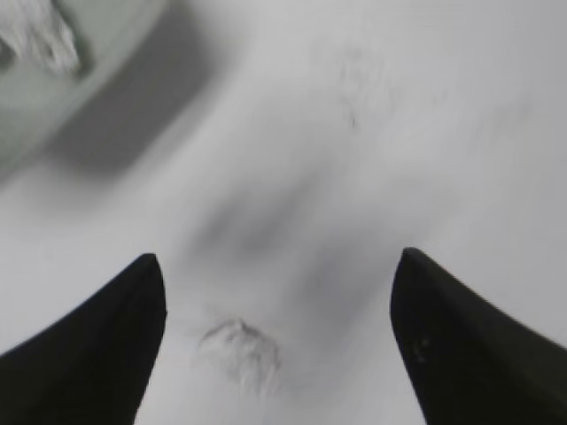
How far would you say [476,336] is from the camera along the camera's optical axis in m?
0.08

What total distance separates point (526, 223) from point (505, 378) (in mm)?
240

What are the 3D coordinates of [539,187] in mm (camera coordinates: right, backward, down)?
(157, -271, -6)

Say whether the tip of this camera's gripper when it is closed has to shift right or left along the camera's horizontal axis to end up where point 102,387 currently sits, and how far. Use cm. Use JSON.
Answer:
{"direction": "left", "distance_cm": 3.3}

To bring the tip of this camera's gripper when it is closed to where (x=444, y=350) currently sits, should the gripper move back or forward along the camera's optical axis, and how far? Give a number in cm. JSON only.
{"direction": "back", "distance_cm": 3.1}

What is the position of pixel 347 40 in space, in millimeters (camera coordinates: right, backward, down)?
(35, -243, -87)

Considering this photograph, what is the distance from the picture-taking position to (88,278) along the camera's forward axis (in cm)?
26.2

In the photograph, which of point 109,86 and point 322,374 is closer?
point 109,86

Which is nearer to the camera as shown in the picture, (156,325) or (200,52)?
(156,325)

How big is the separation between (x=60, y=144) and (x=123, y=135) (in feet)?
0.11

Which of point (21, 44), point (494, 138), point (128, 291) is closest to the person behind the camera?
point (128, 291)

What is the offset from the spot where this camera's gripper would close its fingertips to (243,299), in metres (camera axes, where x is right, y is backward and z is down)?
(-0.025, -0.152, 0.039)

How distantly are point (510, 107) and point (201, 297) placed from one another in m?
0.22

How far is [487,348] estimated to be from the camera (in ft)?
0.24

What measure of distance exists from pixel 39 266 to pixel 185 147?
0.368ft

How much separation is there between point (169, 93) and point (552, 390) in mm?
223

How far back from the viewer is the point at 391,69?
0.814ft

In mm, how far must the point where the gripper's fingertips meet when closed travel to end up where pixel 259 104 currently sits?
148

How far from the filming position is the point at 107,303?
91 millimetres

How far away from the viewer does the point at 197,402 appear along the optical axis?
289 millimetres

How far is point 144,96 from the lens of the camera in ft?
0.79

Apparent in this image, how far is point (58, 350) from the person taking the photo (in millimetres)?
75

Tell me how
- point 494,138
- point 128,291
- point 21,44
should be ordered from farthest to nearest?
point 494,138 > point 21,44 > point 128,291

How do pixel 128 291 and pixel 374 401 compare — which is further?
pixel 374 401

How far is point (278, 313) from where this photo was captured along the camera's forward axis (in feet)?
0.91

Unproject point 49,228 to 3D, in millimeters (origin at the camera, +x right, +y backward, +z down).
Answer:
(-136, -253, 19)

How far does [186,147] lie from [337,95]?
3.60 inches
